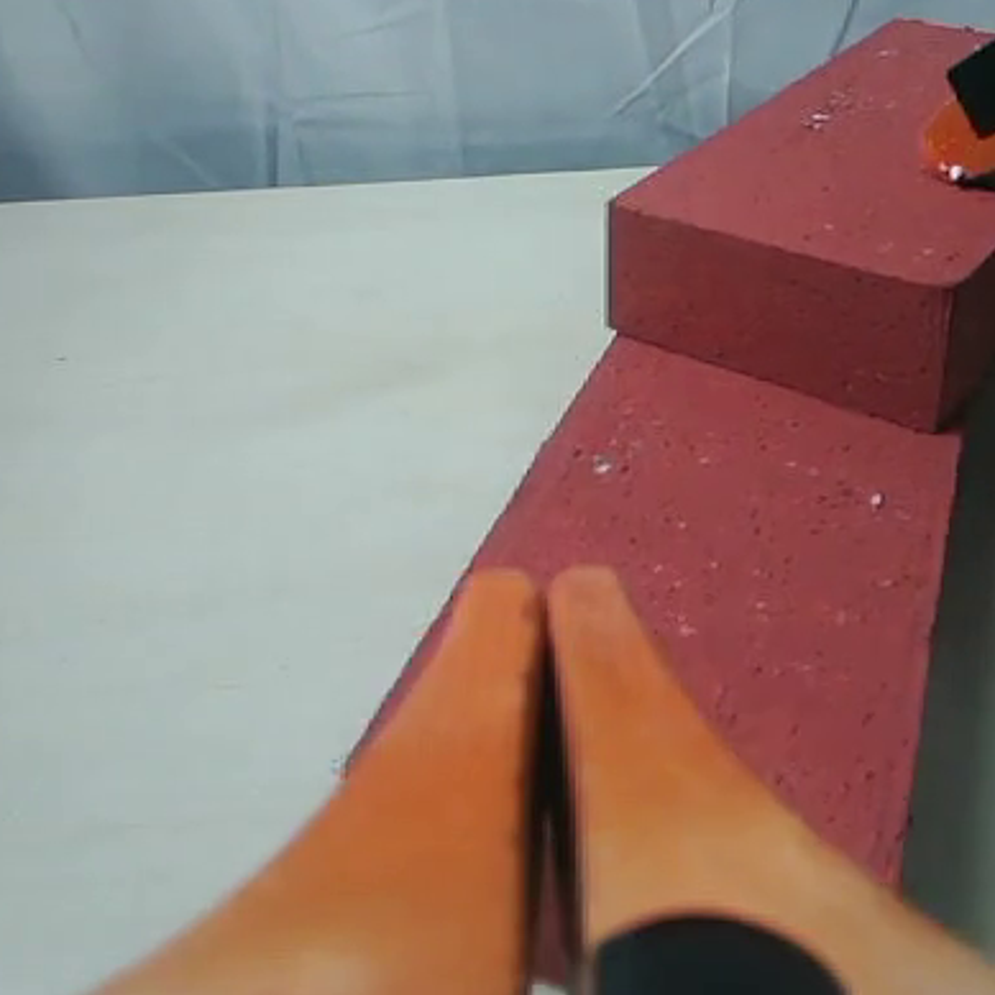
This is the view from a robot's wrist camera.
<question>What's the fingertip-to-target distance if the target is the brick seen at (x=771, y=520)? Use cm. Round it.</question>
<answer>19 centimeters</answer>
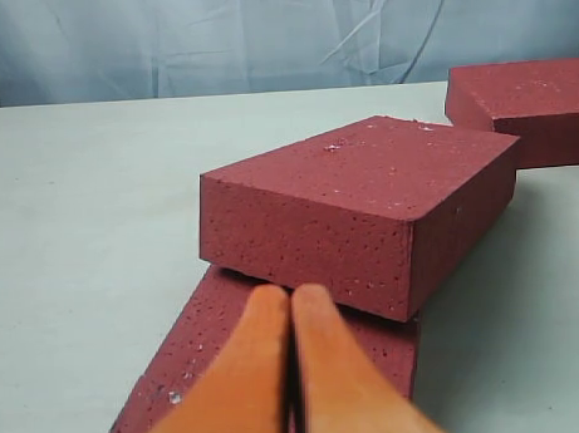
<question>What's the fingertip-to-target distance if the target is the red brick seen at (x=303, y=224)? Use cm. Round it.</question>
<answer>18 centimeters</answer>
